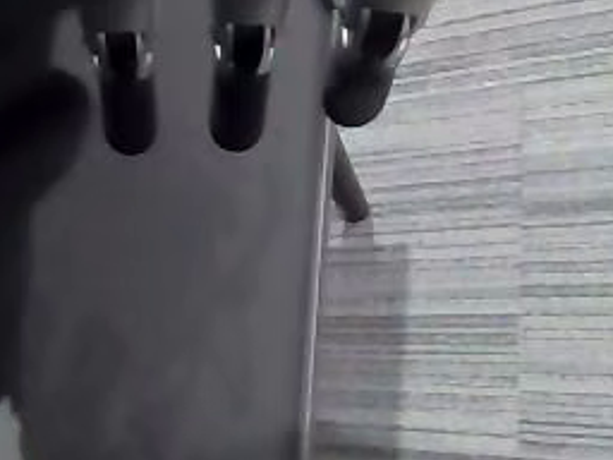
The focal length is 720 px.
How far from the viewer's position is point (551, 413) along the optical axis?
0.62 m

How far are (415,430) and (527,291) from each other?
152 millimetres

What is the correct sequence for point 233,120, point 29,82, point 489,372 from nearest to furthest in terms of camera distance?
point 29,82, point 233,120, point 489,372

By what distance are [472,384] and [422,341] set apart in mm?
56

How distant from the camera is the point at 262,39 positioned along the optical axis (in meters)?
0.16

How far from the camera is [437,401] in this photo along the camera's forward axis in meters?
0.65

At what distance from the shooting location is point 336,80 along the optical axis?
0.572 ft

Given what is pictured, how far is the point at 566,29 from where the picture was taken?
2.405 feet

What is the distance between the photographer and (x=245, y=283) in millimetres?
355

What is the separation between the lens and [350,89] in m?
0.17

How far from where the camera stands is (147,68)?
14.6 cm

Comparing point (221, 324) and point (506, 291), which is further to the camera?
point (506, 291)

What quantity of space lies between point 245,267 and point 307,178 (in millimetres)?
111

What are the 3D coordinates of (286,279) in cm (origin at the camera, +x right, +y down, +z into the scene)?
(-1.2, 2.8, 40.8)

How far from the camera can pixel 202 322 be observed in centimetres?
30.7

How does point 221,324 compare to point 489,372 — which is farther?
point 489,372

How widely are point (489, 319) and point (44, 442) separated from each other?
20.42 inches

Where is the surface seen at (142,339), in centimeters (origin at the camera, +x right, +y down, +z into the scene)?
(-6.0, 4.0, 25.9)

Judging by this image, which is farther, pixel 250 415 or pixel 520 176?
pixel 520 176

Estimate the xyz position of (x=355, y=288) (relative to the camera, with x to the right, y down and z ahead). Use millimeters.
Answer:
(45, 57, 709)

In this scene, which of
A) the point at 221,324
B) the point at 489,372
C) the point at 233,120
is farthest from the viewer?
the point at 489,372

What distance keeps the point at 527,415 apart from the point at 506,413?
16mm

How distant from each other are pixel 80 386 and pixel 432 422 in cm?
47.9
